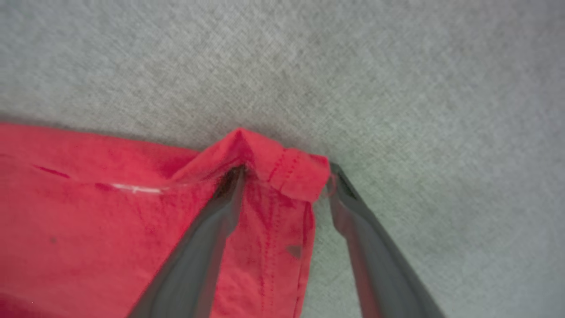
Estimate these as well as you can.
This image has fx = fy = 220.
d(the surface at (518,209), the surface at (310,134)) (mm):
127
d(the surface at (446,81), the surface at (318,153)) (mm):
57
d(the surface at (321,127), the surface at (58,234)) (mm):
126
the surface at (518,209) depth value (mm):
111
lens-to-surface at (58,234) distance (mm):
93
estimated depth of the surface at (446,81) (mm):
83
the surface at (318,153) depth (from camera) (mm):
87
